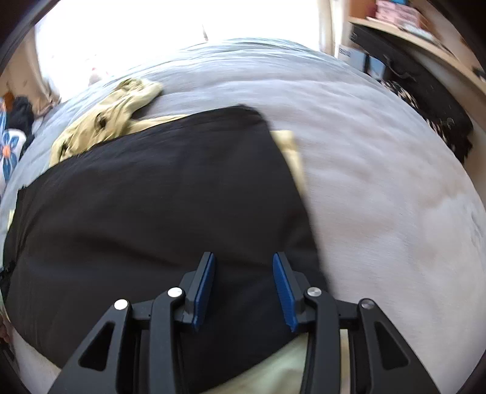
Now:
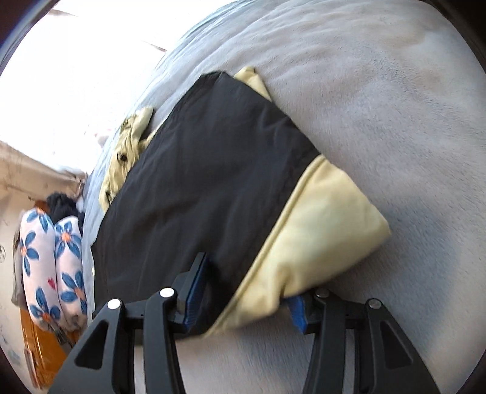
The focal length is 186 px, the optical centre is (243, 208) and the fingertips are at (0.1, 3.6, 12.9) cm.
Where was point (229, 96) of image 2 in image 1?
[260, 156]
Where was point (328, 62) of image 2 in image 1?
[365, 188]
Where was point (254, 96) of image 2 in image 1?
[287, 178]
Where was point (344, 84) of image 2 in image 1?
[368, 224]
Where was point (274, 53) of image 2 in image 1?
[319, 136]
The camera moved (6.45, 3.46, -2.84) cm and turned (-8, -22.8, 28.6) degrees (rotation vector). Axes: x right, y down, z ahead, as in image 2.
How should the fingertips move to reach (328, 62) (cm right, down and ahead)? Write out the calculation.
Match in image 1: (365, 188)
Lens distortion: significant, but it mostly cancels in the depth
Without the rotation = (365, 188) rotated by (8, 22.8, -28.6) degrees = (477, 33)
Shift in x = 477 − 328 = 149 px
Pixels from centre = 477 − 243 = 234 px
Depth = (focal length × move right − pixels from centre × move ahead) / shift = (186 × 6.45 − 234 × (-2.84)) / 149 = (1199.7 − (-664.56)) / 149 = 1864.26 / 149 = 12.5 cm
Right of the camera ≈ 8.3 cm
Down from the camera ≈ -14.4 cm
From the fingertips = (right, down, depth) − fingertips = (8.3, -14.4, 12.5) − (0.1, 3.6, 12.9) = (8.2, -18.0, -0.4) cm
Between the fingers? no
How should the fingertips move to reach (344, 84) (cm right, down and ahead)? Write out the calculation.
Match in image 1: (368, 224)
Lens distortion: significant, but it mostly cancels in the depth
Without the rotation = (368, 224) rotated by (8, 22.8, -28.6) degrees = (508, 80)
Shift in x = 508 − 344 = 164 px
Pixels from centre = 508 − 243 = 265 px
Depth = (focal length × move right − pixels from centre × move ahead) / shift = (186 × 6.45 − 265 × (-2.84)) / 164 = (1199.7 − (-752.6)) / 164 = 1952.3 / 164 = 11.9 cm
Right of the camera ≈ 8.9 cm
Down from the camera ≈ -11.0 cm
From the fingertips = (right, down, depth) − fingertips = (8.9, -11.0, 11.9) − (0.1, 3.6, 12.9) = (8.8, -14.6, -1.0) cm
Between the fingers? no
